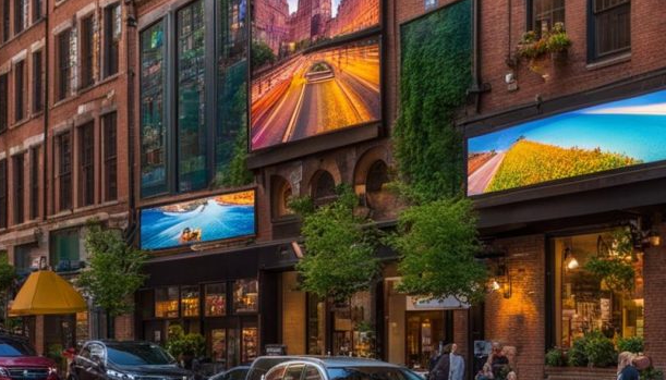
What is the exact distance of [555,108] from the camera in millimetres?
21901

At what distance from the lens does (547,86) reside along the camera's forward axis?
22.6 meters

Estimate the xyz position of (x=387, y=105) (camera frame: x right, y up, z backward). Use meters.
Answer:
(1.22, 1.90, -26.98)

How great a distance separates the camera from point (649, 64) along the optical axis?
803 inches

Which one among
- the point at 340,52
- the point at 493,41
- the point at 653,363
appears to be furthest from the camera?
the point at 340,52

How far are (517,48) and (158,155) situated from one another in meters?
17.1

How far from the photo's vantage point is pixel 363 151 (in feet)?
91.3

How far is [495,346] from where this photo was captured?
69.6 feet

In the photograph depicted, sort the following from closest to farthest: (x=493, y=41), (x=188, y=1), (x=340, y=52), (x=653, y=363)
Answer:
(x=653, y=363) < (x=493, y=41) < (x=340, y=52) < (x=188, y=1)

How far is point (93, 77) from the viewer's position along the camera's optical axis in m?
42.4

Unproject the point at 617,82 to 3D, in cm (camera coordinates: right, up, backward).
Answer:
(488, 185, -2069)

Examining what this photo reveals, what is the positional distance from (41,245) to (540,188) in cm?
2811

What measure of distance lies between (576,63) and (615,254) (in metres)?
3.53

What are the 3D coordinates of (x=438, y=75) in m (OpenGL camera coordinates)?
(2.22, 2.40, -25.30)

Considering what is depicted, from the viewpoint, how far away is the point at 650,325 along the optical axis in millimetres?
20365

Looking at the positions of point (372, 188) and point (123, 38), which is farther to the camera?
point (123, 38)

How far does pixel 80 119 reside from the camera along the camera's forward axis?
42.7 metres

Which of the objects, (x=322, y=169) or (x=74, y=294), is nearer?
(x=322, y=169)

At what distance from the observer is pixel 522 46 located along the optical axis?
22824 millimetres

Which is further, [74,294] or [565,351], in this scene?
[74,294]

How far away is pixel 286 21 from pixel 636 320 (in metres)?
13.1

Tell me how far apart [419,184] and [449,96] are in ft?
6.33

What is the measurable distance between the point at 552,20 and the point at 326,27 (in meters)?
7.57
